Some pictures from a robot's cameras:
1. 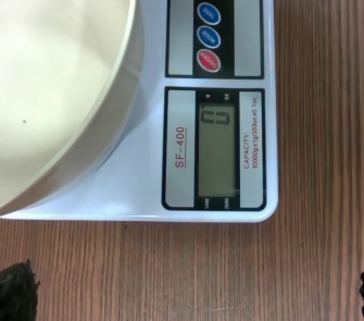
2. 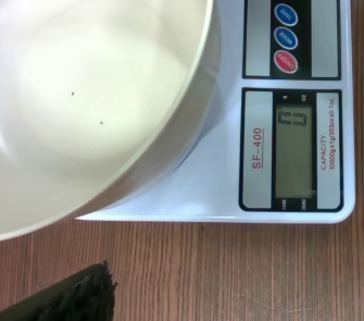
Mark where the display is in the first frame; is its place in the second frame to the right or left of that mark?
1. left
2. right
2

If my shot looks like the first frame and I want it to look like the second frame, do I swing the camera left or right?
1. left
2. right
1

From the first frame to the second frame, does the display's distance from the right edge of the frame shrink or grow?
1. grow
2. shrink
2

